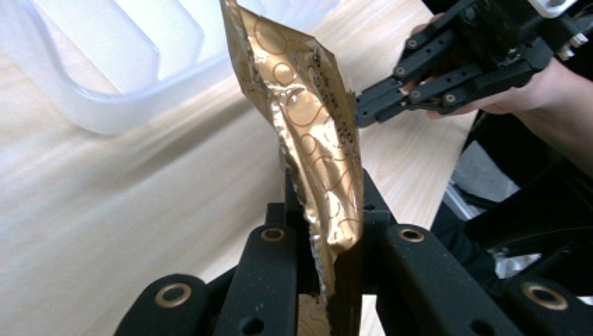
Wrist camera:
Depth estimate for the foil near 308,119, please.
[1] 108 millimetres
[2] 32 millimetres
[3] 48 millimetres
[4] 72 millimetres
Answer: 4
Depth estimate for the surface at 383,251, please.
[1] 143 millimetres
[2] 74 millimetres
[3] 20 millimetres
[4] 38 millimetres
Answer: 2
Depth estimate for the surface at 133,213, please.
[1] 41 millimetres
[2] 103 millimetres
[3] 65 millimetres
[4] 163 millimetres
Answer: 4
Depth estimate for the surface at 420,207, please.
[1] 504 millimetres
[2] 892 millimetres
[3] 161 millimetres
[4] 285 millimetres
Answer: 4
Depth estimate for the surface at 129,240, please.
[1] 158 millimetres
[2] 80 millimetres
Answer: 1
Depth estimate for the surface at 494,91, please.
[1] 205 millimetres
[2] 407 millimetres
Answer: 1
